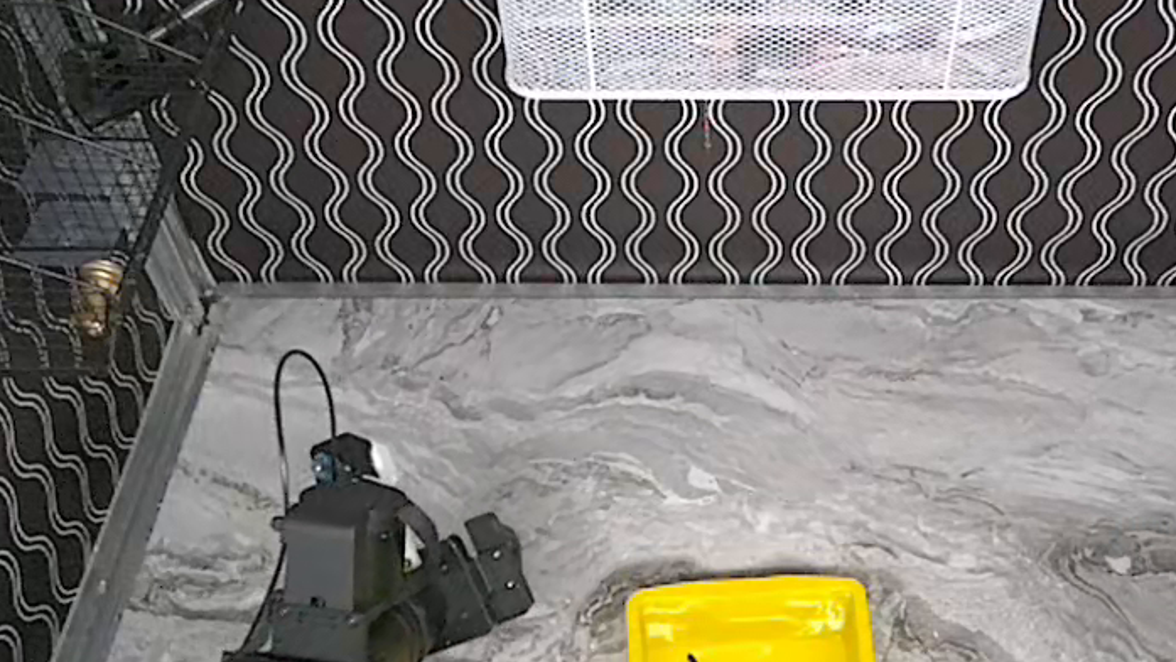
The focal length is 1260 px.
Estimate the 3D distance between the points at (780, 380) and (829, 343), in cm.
6.7
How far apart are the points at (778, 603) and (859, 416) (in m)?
0.23
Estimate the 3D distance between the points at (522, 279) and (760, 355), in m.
0.26
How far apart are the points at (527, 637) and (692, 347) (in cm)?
33.4
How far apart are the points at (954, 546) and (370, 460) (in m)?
0.50
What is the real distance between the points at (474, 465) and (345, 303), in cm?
24.8
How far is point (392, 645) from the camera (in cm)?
70.5
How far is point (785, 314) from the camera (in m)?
1.22
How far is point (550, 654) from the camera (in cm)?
98.5
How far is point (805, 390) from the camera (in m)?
1.16
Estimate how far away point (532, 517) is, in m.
1.07
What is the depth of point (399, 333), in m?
1.21
